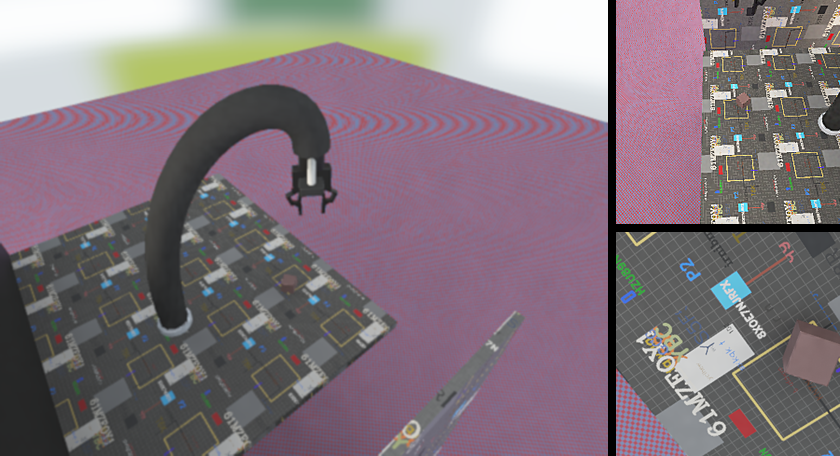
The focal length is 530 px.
Question: What is the distance between the camera and the point at 812,397?
Options: 49 centimetres | 138 centimetres | 98 centimetres | 70 centimetres
Answer: 49 centimetres

Question: What's the distance between the point at 812,397 and the cube at pixel 812,353?
Options: 1 centimetre | 2 centimetres | 7 centimetres | 4 centimetres
Answer: 7 centimetres

Question: Given 27 centimetres, is the cube at pixel 812,353 nearer the camera than that?
Options: No | Yes
Answer: No

